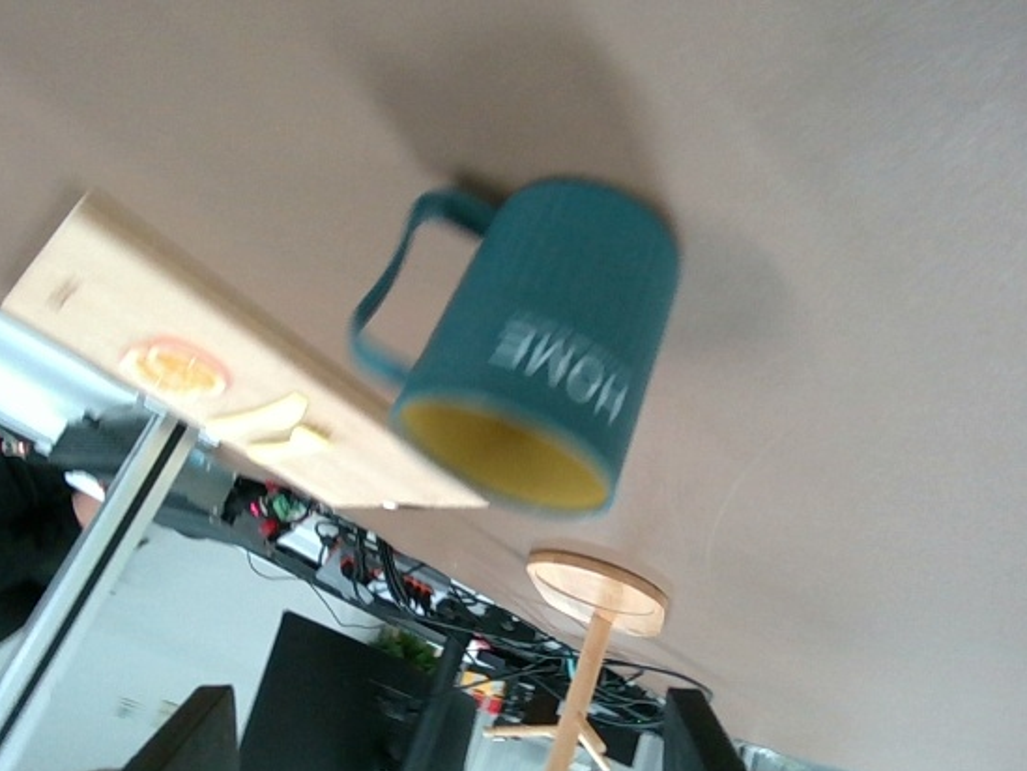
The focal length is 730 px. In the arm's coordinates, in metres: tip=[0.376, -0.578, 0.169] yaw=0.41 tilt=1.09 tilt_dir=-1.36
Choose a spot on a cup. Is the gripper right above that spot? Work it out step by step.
Cup: pixel (528, 377)
Spot straight below the gripper: (657, 165)
Error right in the picture ≈ -0.015 m
Error up in the picture ≈ -0.010 m
Picture right, in the arm's axes = (cos(yaw), sin(yaw)) = (cos(0.41), sin(0.41)) = (0.917, 0.399)
Picture up, in the arm's axes = (-sin(yaw), cos(yaw)) = (-0.399, 0.917)
Move = error right × picture right + error up × picture up = -0.015 × (0.917, 0.399) + (-0.010) × (-0.399, 0.917) = (-0.010, -0.015) m
Target = tip + move = (0.376, -0.578) + (-0.010, -0.015) = (0.366, -0.593) m
Length of the move = √((-0.010)² + (-0.015)²) = 0.018 m
Lined up (within 0.02 m)? 0.018 < 0.02, so yes
